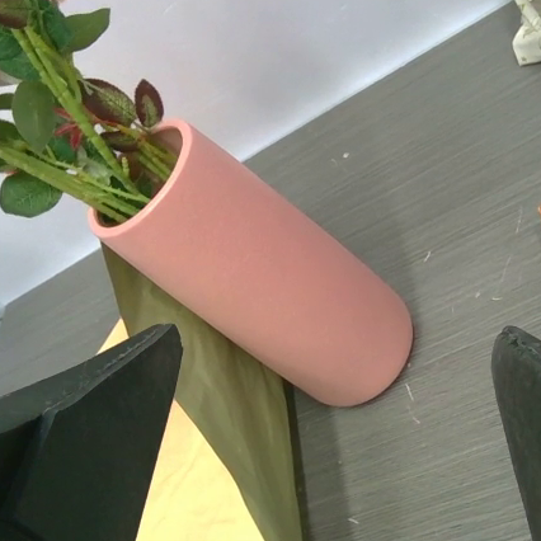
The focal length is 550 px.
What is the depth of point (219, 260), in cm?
33.7
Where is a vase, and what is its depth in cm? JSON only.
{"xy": [220, 240], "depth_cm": 33.0}
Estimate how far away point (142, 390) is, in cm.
12.3
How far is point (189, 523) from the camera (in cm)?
52.5
